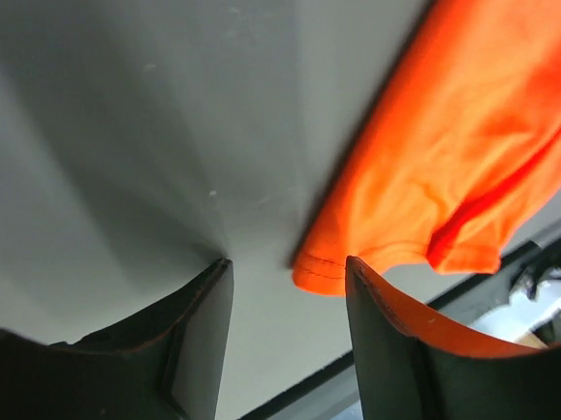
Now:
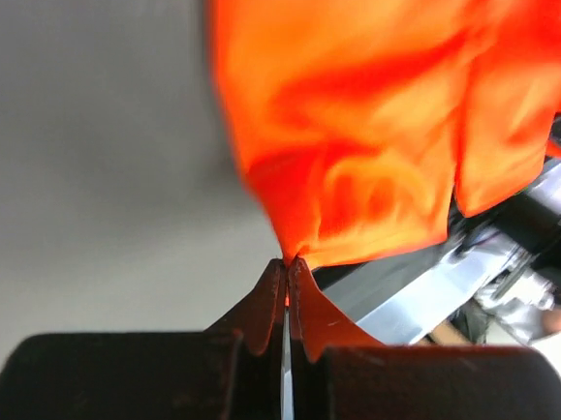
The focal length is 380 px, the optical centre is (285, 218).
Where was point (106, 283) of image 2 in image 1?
[263, 352]
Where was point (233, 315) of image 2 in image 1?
on the gripper
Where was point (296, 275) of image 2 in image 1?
on the gripper
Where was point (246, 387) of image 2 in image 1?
on the gripper
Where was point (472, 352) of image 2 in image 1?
on the gripper
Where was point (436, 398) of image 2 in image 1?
on the gripper
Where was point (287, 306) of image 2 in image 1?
on the gripper
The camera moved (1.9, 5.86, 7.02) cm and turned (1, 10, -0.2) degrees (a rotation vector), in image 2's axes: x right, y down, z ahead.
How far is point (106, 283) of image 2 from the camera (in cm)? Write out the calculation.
Same point in image 1: (263, 352)
Lens distortion: small
Without the rotation = (263, 352) rotated by (-1, -10, 0.2) degrees = (194, 363)
Parallax in x = 194 - 106 = 88 px
Pixels from centre = 194 - 285 = -91 px
Depth = (focal length * move right - pixels from centre * move ahead) / parallax = (380 * 1.9 - (-91) * 7.02) / 88 = (722 - (-638.82)) / 88 = 1360.82 / 88 = 15.5 cm
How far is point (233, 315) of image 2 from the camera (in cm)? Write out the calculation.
Same point in image 1: it moves with the camera, so can't triangulate
Estimated depth: about 8.9 cm
